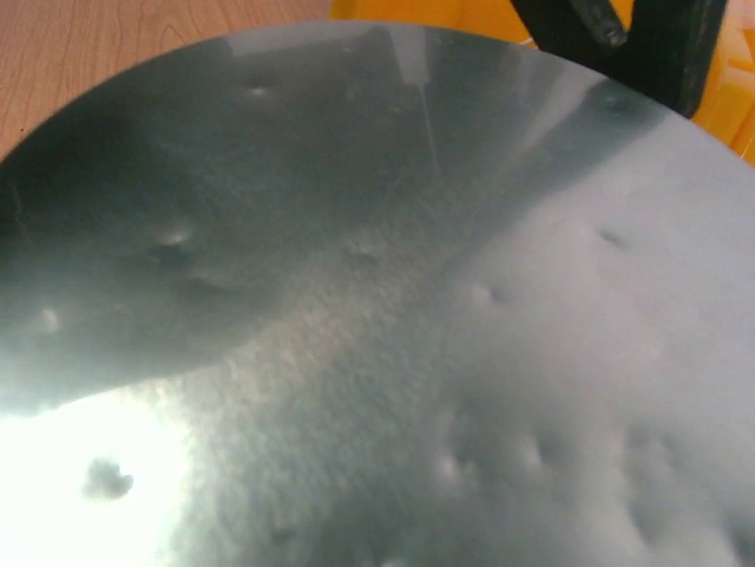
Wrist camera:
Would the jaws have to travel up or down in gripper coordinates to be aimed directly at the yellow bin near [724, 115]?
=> up
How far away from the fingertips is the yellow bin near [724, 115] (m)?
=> 0.121 m
